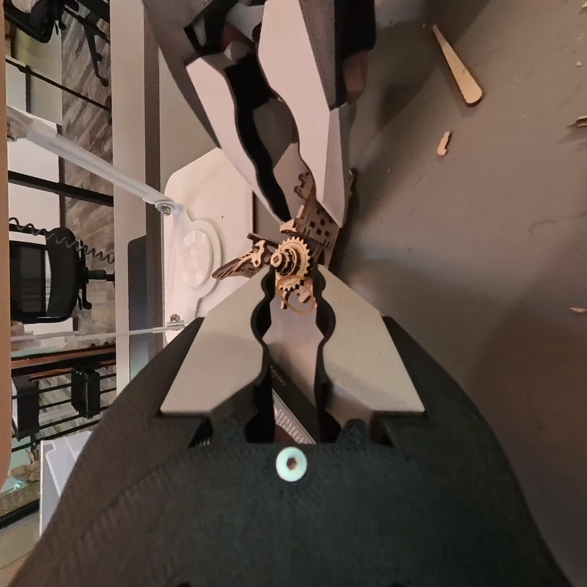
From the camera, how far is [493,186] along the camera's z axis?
0.406ft

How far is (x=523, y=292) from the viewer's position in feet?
0.385

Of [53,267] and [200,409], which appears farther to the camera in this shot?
[53,267]

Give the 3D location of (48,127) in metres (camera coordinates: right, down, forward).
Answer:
(-0.168, -0.113, 0.169)

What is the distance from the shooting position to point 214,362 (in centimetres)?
7.6

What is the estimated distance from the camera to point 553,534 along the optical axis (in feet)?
0.367

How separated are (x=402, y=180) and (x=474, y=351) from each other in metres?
0.105

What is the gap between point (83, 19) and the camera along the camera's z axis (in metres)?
2.083

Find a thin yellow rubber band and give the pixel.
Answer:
(297, 293)

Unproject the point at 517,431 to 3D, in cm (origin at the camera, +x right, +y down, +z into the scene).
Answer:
(10.8, 6.7, 11.9)

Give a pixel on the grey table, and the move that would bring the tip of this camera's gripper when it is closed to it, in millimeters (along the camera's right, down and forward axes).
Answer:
[476, 317], offset (95, 28, -23)

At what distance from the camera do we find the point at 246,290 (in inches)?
4.31

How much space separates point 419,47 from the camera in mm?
143

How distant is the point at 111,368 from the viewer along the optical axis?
7.318 ft

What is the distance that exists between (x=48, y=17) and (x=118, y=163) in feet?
9.484

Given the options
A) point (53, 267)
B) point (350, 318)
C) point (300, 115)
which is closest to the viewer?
point (350, 318)

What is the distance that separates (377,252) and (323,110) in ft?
0.279

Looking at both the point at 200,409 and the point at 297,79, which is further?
the point at 297,79

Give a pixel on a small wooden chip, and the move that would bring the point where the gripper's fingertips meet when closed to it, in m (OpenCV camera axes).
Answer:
[444, 147], offset (0.082, -0.064, -0.017)

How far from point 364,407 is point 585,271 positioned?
0.121m
